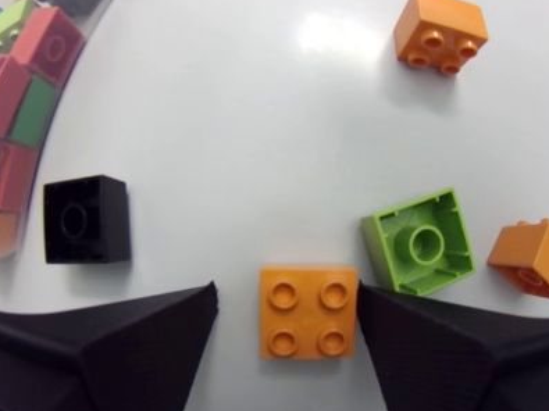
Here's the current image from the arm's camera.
The real-world width of the orange brick at (309, 313) is close to 3 centimetres.
Of the orange brick at (309, 313) and the table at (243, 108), nearest the camera position is the orange brick.
In this image, the depth of the lime brick at (423, 243) is roughly 10 centimetres.
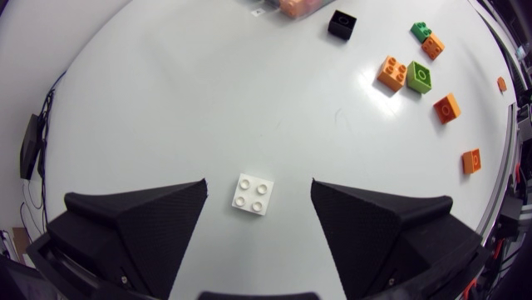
The real-world width of the white brick is close to 3 centimetres.
In this image, the depth of the white brick is roughly 16 centimetres.
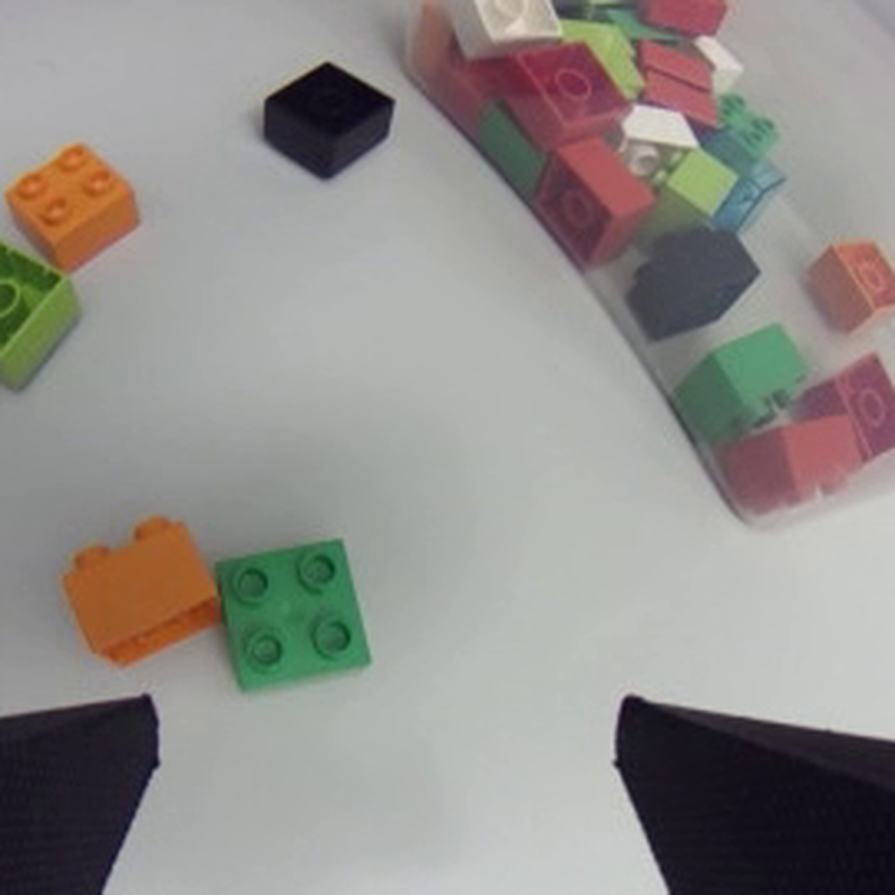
The real-world width of the green brick is close to 3 centimetres.
In this image, the depth of the green brick is roughly 18 centimetres.
